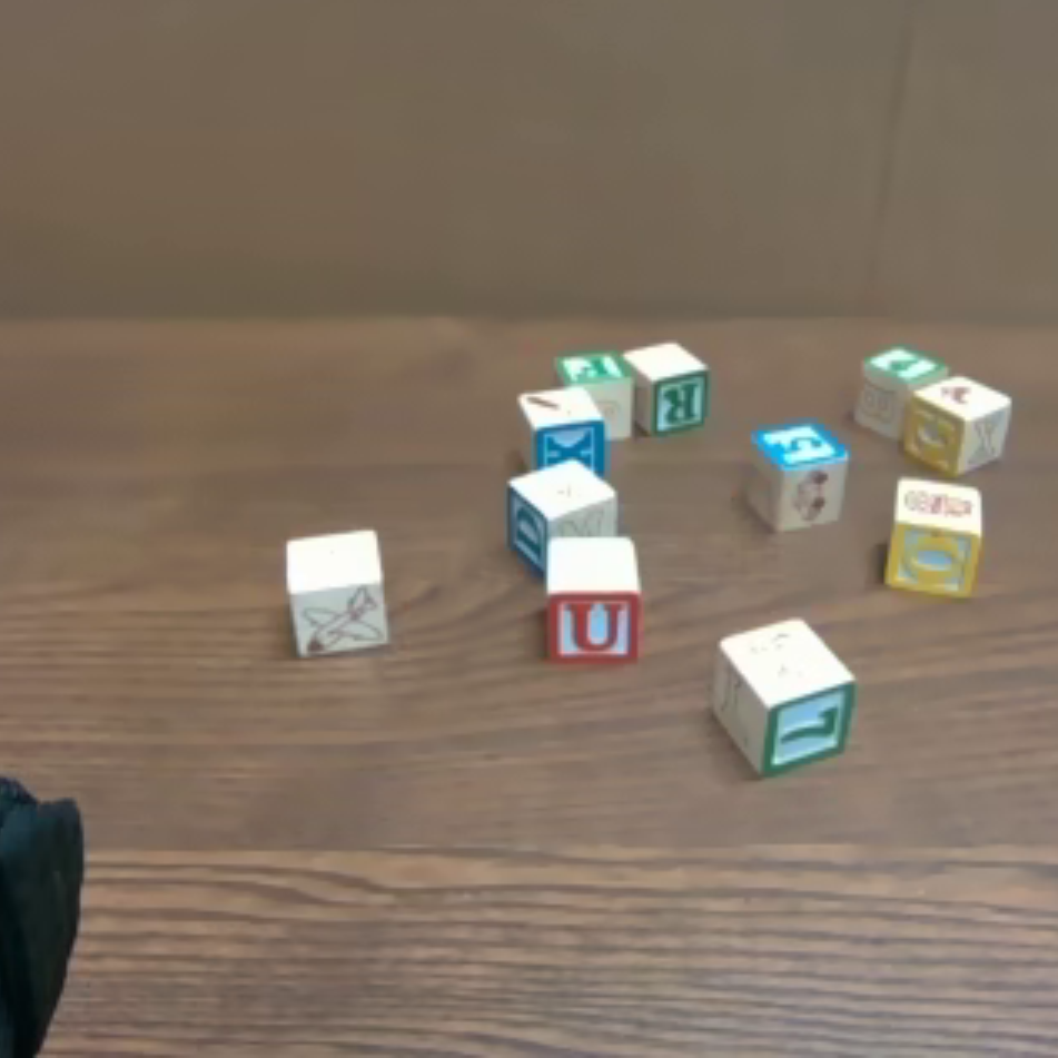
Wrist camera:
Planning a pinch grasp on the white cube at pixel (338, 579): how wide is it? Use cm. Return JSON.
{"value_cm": 2.9}
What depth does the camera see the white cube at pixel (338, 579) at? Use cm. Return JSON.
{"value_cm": 35.7}
